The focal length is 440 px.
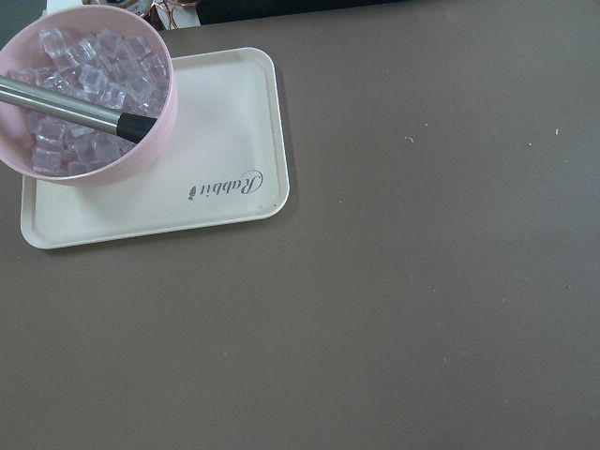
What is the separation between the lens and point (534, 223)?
1.538 ft

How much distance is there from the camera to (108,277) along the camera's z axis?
478mm

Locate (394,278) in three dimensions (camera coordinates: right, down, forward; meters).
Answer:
(0.099, 0.054, 0.461)

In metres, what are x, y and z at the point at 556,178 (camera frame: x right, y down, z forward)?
(0.283, -0.054, 0.481)

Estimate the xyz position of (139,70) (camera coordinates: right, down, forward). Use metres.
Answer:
(-0.169, -0.165, 0.458)

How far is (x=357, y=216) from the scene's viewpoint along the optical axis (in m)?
0.482

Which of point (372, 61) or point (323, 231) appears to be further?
point (372, 61)

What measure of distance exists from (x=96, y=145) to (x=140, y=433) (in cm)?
29.6

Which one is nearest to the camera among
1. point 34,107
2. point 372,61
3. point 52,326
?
point 34,107

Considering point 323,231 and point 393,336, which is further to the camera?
point 323,231

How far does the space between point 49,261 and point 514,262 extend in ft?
1.660

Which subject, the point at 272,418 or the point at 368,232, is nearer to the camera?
the point at 272,418

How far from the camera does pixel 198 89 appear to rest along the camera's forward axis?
0.532 metres

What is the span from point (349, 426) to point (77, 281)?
326mm

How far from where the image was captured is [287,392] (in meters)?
0.436

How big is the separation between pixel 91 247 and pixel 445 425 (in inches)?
16.37

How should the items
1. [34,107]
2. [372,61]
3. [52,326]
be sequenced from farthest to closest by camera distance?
1. [372,61]
2. [52,326]
3. [34,107]

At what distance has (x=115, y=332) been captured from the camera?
18.17 inches

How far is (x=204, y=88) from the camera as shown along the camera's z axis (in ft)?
1.744

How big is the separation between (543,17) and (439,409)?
48.3cm

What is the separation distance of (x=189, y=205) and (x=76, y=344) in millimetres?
189

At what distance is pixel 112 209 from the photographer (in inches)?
19.34

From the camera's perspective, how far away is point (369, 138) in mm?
507
